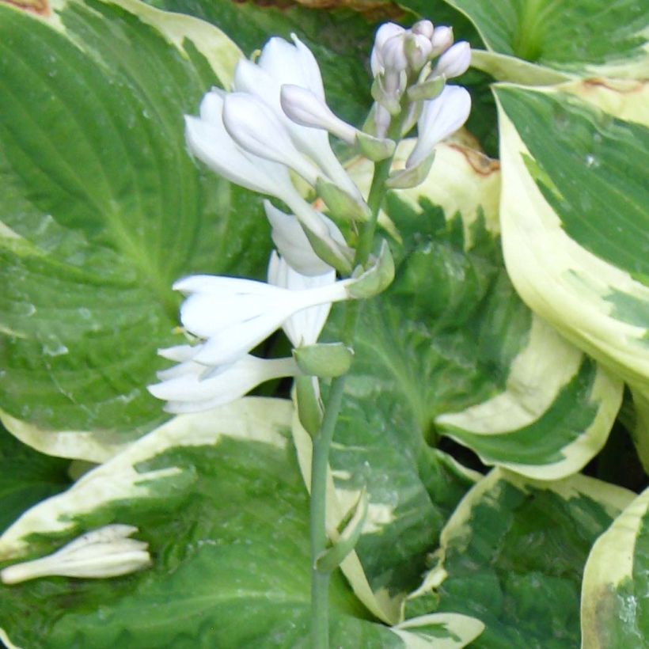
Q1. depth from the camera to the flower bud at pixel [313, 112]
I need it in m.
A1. 0.356m.

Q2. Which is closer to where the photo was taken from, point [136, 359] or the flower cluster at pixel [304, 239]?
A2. The flower cluster at pixel [304, 239].

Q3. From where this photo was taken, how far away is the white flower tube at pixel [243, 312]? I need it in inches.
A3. 14.2in.

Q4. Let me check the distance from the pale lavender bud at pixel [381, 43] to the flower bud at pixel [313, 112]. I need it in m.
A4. 0.029m.

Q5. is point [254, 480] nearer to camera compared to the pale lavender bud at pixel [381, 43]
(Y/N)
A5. N.

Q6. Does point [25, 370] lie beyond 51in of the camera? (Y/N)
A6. N.

